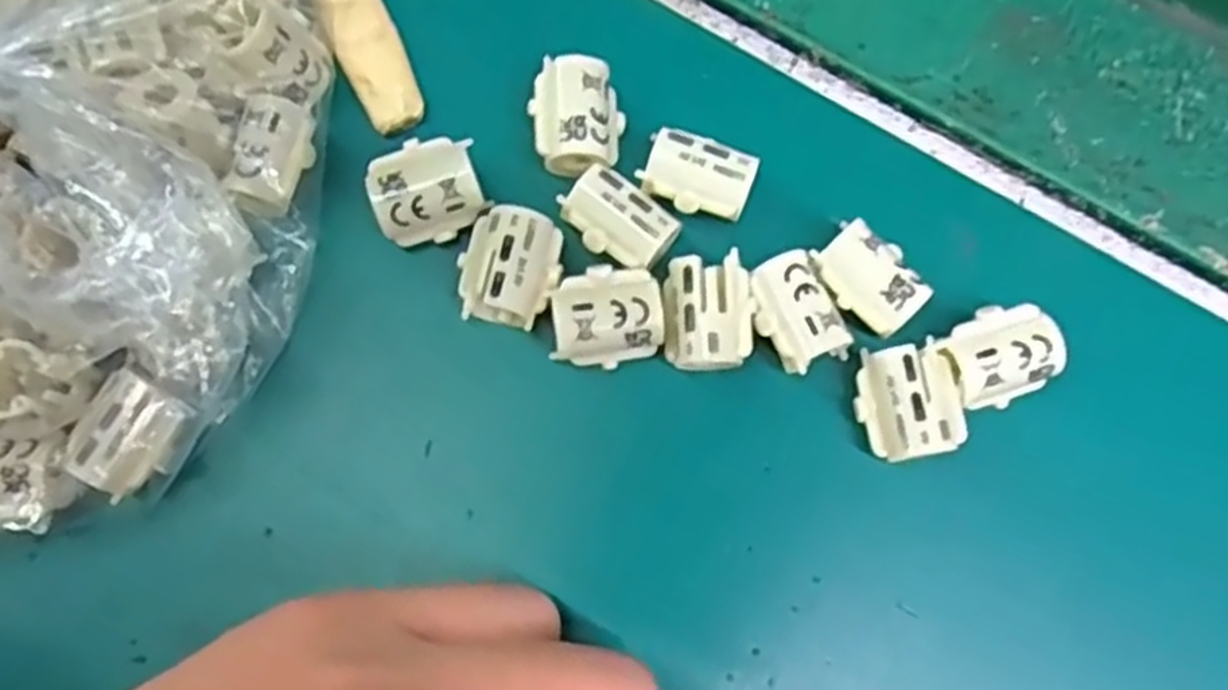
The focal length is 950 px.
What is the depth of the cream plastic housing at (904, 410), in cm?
18.7
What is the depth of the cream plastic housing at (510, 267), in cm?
19.2
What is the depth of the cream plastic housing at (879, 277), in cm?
19.1
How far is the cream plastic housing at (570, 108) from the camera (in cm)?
19.9
